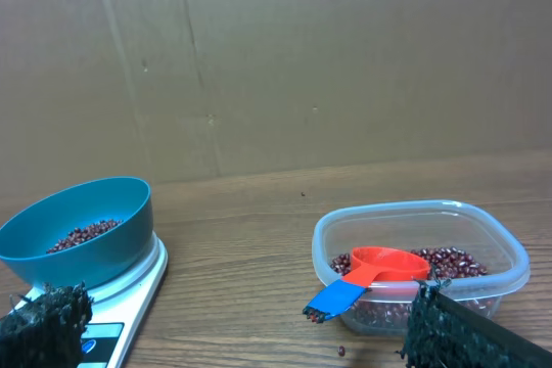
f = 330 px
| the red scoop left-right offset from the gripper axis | Right by 11.8 cm |
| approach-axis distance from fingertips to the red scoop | 15.9 cm |
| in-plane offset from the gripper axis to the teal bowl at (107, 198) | Left by 19.7 cm / down by 13.4 cm |
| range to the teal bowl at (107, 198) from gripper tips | 40.2 cm |
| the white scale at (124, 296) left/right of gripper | Left |
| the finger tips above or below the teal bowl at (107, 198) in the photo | Below |
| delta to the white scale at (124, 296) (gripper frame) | Left by 13.6 cm / down by 18.3 cm / forward by 19.3 cm |
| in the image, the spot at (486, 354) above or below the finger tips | Below |
